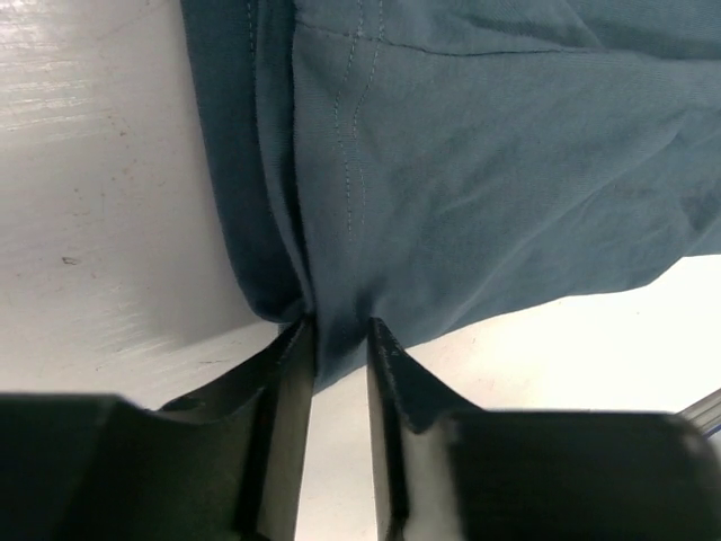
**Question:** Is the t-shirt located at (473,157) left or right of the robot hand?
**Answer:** right

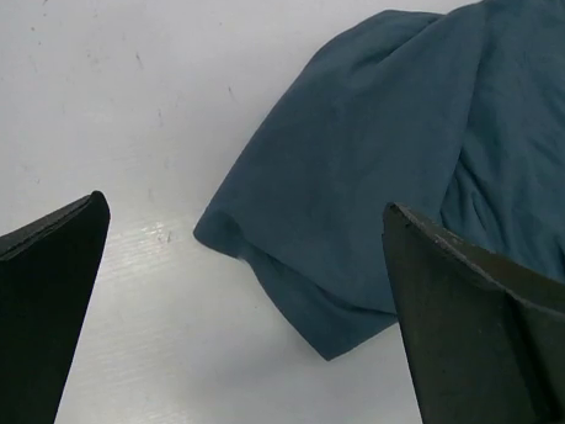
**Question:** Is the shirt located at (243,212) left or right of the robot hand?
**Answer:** left

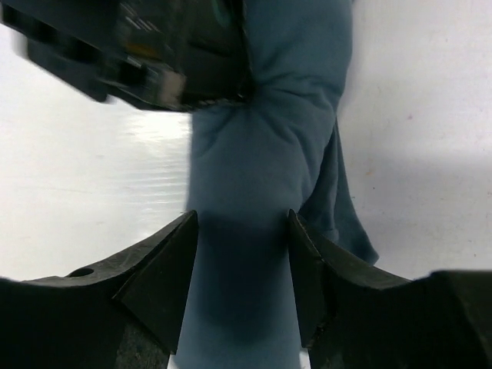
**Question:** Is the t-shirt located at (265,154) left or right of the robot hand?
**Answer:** right

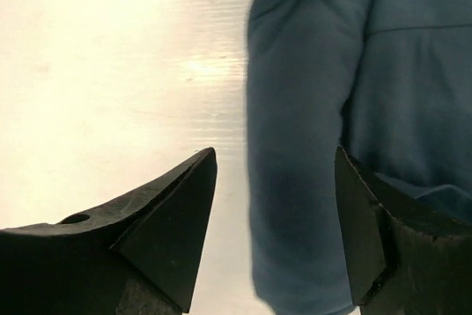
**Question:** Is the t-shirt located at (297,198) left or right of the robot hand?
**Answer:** right

